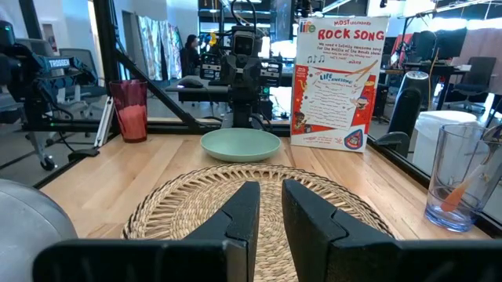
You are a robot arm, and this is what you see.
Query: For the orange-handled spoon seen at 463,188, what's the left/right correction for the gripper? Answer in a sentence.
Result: It's 11.2 inches to the right.
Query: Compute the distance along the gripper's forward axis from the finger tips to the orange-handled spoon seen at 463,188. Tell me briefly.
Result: About 8.3 inches, forward only.
